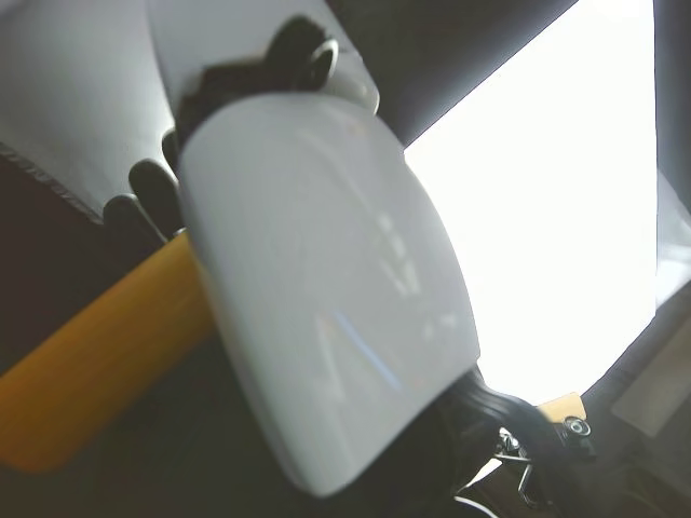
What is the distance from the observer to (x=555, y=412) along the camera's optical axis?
1.085 ft

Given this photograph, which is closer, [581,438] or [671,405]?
[581,438]

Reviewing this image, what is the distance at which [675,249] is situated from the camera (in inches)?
23.28

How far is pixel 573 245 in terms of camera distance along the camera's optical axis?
0.489m

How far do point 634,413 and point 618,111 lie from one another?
203.8 cm

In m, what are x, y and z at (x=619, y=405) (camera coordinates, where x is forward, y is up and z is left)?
(1.902, -0.628, -1.420)

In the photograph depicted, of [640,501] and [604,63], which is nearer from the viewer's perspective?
[604,63]

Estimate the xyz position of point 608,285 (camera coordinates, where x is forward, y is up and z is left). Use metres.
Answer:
(0.561, 0.008, -0.399)

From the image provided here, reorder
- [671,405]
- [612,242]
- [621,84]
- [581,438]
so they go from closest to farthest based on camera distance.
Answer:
[581,438] → [621,84] → [612,242] → [671,405]

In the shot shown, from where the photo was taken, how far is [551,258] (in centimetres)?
47.9

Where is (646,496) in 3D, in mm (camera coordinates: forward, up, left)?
(1847, -1102, -1528)

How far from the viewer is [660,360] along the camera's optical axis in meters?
1.891

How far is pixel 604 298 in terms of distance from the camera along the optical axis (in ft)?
1.871

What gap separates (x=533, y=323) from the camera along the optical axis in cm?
51.7

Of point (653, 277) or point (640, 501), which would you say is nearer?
point (653, 277)

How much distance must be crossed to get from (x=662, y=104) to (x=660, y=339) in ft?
6.856

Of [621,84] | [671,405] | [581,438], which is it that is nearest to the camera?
[581,438]

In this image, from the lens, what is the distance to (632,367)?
2.016 m

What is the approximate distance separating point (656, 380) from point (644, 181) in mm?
1922

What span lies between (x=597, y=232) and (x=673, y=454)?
82.56 inches

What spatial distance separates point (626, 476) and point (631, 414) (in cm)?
36.3

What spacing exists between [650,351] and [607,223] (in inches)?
79.66

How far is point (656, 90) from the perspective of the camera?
1.441ft
